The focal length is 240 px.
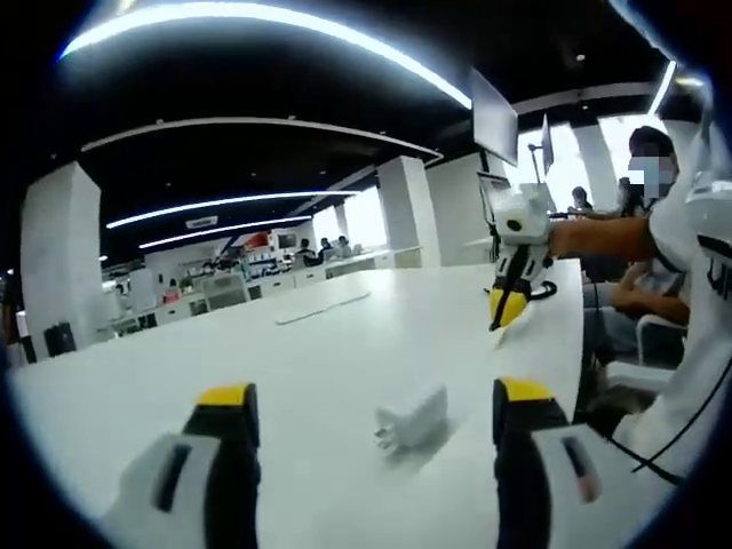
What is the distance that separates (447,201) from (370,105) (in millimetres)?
3284

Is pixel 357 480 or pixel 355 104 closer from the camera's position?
pixel 357 480

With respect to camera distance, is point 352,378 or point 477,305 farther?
point 477,305

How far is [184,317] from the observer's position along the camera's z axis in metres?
1.798

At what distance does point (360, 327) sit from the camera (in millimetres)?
454

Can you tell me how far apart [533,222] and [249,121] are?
3069 mm

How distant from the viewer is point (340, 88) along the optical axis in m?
2.336

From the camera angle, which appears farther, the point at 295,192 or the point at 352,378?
the point at 295,192

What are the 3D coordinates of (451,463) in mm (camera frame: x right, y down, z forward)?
(54, 129, 119)

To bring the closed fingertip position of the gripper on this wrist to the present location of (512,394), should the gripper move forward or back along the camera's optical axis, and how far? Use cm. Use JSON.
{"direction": "back", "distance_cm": 4.5}

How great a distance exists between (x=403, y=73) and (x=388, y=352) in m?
3.213

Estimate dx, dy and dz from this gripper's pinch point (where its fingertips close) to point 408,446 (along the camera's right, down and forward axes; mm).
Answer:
(31, 78, 20)

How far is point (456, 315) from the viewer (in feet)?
1.359

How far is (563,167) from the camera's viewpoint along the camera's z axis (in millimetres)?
2920

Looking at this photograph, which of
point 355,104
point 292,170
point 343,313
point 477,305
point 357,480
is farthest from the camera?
point 292,170

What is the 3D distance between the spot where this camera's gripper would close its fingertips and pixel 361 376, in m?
0.164

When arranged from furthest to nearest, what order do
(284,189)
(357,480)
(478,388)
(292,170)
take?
(284,189)
(292,170)
(478,388)
(357,480)

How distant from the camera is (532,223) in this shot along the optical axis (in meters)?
0.264

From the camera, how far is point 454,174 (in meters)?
5.147

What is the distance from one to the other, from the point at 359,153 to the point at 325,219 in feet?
7.965

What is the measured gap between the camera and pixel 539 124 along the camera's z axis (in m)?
2.896

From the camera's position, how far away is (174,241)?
4587mm

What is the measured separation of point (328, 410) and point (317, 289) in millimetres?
842

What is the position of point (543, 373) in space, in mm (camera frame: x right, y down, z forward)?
(171, 99, 178)

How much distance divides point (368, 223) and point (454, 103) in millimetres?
3931

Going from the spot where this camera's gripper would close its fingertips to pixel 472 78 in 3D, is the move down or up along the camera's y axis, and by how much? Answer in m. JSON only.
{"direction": "up", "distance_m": 0.813}

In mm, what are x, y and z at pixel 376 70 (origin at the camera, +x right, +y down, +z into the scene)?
(70, -2397, 2094)
